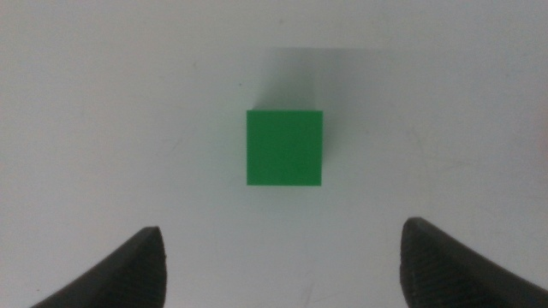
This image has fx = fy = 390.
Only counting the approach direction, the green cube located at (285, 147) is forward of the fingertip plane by 12.9 cm.
